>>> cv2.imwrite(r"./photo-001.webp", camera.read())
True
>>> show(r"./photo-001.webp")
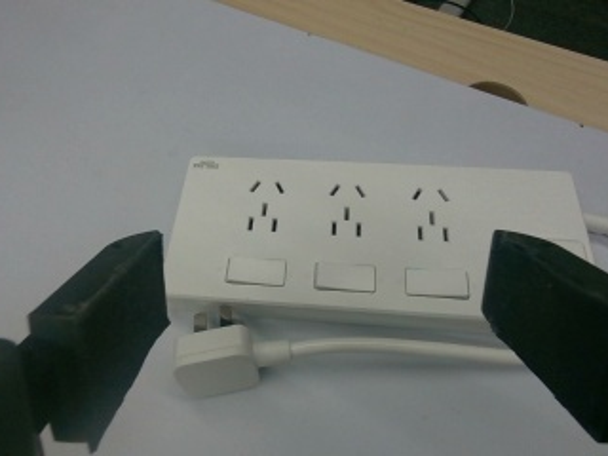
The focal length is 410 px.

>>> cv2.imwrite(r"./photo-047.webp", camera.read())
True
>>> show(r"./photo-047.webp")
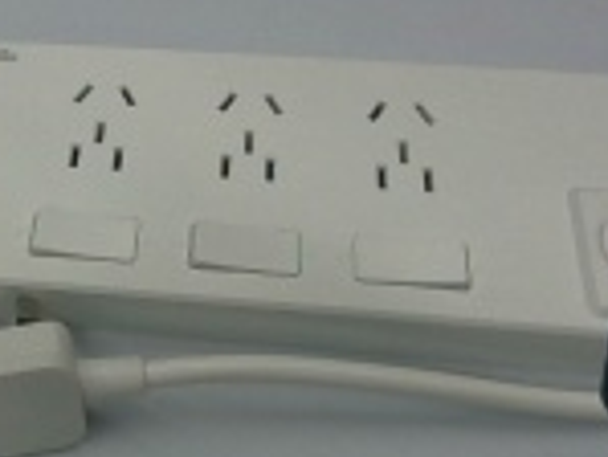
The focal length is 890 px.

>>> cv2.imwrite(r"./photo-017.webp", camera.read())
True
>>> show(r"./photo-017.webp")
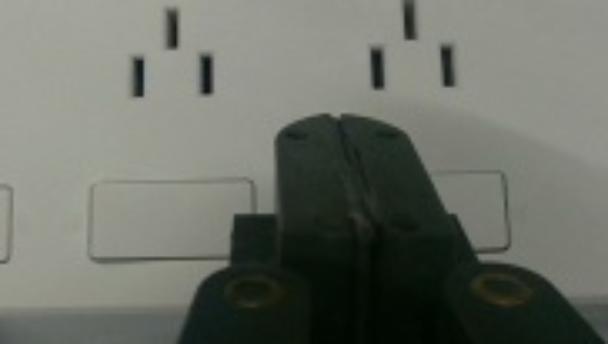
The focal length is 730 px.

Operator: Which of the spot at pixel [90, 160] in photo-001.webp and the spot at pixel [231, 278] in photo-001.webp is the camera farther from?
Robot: Comparing the spot at pixel [231, 278] in photo-001.webp and the spot at pixel [90, 160] in photo-001.webp, the more distant object is the spot at pixel [90, 160] in photo-001.webp.
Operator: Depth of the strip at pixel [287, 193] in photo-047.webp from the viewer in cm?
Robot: The depth of the strip at pixel [287, 193] in photo-047.webp is 25.4 centimeters.
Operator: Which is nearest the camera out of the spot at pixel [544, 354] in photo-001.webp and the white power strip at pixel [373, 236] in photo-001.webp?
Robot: Out of the spot at pixel [544, 354] in photo-001.webp and the white power strip at pixel [373, 236] in photo-001.webp, closest to the camera is the spot at pixel [544, 354] in photo-001.webp.
